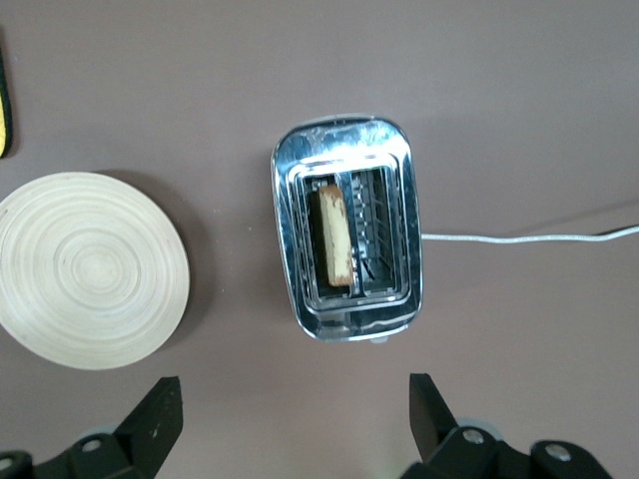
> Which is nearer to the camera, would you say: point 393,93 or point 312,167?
Point 312,167
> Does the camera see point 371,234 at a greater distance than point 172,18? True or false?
False
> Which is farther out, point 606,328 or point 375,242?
Point 606,328
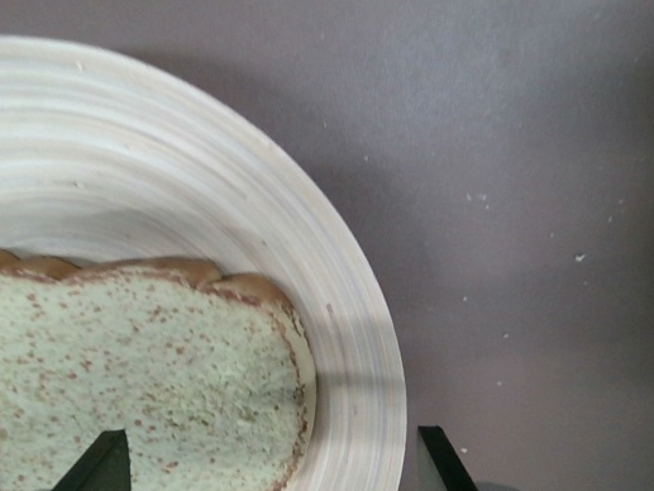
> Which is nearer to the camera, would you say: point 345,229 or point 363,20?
Point 345,229
